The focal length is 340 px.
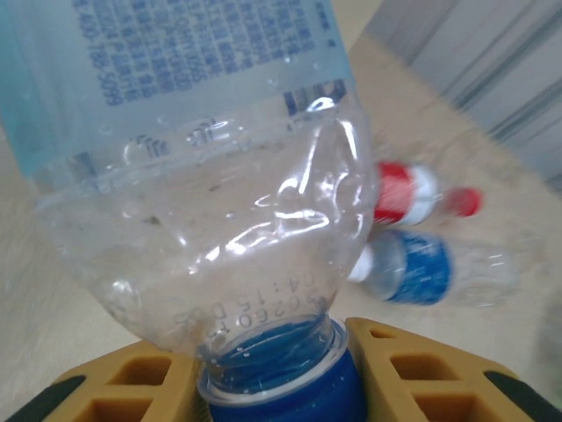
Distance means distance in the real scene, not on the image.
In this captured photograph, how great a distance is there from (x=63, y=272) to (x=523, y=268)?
0.461 metres

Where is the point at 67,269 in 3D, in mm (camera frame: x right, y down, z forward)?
(-158, 46, 255)

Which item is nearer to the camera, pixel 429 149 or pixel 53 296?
pixel 53 296

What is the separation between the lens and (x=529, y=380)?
0.328m

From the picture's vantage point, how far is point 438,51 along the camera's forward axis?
20.08 inches

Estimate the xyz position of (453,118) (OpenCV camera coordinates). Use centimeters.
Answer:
(24.1, -12.4, 46.5)

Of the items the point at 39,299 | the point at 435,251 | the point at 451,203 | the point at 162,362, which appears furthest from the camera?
the point at 451,203

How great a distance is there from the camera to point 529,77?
460 millimetres

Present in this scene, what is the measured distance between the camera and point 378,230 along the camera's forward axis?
0.308 meters

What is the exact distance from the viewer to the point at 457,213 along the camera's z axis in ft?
1.212

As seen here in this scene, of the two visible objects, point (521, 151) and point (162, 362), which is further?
point (521, 151)

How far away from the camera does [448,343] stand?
0.319 m

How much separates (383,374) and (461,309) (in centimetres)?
32.9

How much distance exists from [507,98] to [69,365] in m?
0.603

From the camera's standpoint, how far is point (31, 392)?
8.65 inches

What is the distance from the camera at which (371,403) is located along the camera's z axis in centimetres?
6.3

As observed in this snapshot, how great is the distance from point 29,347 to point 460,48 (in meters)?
0.600

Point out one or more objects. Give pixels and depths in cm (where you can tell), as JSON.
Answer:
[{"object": "clear bottle", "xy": [202, 176]}, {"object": "blue-labelled bottle", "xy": [417, 268], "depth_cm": 27.0}, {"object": "red-labelled bottle", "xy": [408, 193], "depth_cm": 29.7}]
